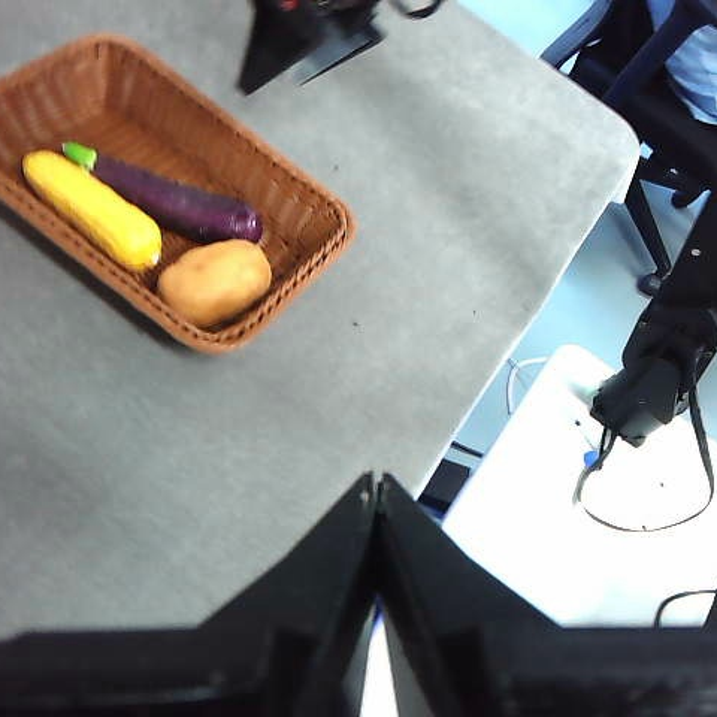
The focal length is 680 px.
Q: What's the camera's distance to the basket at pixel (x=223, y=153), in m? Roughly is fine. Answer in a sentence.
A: In this image, the depth of the basket at pixel (x=223, y=153) is roughly 0.61 meters.
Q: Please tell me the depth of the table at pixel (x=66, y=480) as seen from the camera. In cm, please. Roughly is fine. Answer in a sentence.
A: From the viewpoint of this photo, the table at pixel (x=66, y=480) is 47 centimeters away.
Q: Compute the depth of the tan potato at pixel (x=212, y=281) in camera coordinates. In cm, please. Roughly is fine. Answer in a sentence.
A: The distance between the lens and the tan potato at pixel (x=212, y=281) is 53 centimeters.
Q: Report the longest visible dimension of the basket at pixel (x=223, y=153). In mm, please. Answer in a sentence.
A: In the real world, the longest dimension of the basket at pixel (x=223, y=153) is about 284 millimeters.
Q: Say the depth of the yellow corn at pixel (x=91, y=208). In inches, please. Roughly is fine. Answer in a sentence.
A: From the lens, the yellow corn at pixel (x=91, y=208) is about 21 inches away.
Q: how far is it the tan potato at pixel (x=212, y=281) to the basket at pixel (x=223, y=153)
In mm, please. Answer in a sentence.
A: The tan potato at pixel (x=212, y=281) and the basket at pixel (x=223, y=153) sit about 143 millimeters from each other.
